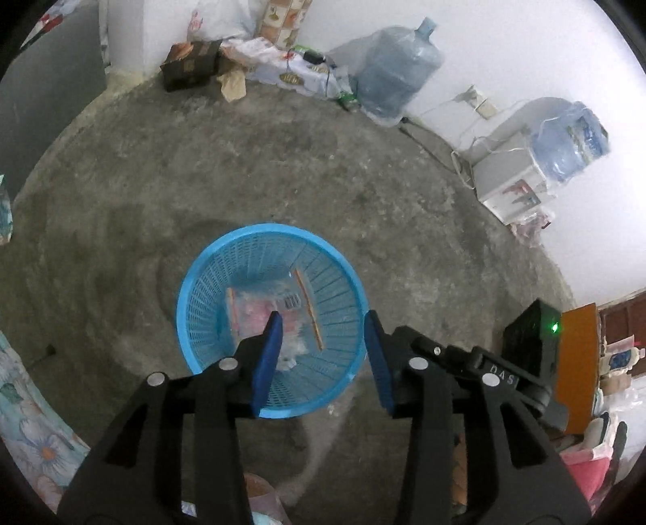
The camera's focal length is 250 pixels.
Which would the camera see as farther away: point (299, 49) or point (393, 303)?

point (299, 49)

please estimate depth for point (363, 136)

81.8 cm

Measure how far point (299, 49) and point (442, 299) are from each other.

109.3 cm

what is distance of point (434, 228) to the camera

79.2 cm

